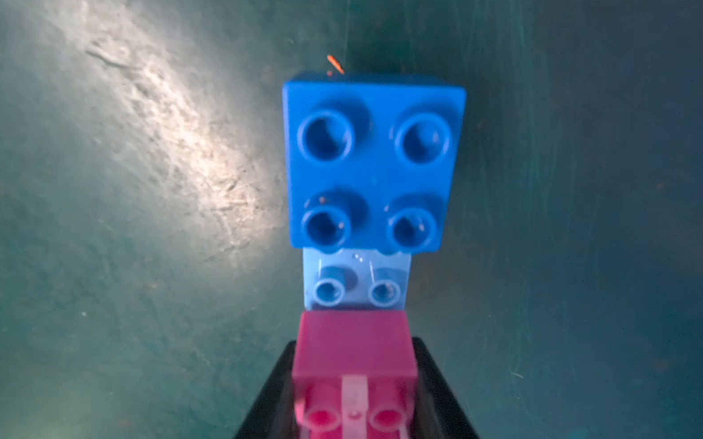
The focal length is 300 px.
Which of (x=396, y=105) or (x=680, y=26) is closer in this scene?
(x=396, y=105)

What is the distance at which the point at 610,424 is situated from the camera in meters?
0.162

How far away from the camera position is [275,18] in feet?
0.256

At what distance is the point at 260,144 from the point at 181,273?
0.057 m

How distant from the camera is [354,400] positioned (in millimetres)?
79

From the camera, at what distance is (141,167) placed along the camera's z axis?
94 mm

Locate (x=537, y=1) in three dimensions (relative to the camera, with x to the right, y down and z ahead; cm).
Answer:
(5.0, -5.5, 7.9)

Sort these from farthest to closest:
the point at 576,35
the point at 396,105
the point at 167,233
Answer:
the point at 167,233 → the point at 576,35 → the point at 396,105

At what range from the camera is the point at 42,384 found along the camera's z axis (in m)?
0.135

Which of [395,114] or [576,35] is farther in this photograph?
[576,35]

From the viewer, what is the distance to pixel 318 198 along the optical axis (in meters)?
0.066

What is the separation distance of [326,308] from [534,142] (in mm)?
82

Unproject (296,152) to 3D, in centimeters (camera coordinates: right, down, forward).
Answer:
(-1.2, -1.3, 6.2)

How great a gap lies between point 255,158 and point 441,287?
0.269 ft

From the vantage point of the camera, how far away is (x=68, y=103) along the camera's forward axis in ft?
0.278

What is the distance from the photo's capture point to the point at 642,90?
0.090 meters

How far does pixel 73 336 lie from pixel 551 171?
19.1 centimetres

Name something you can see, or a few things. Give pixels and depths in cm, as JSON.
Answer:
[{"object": "small magenta-pink studded plastic brick", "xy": [353, 345], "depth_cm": 8.4}, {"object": "square dark-blue studded plastic brick", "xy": [371, 162], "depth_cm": 6.3}, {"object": "longer light-blue studded plastic brick", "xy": [355, 280], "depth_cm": 8.7}]
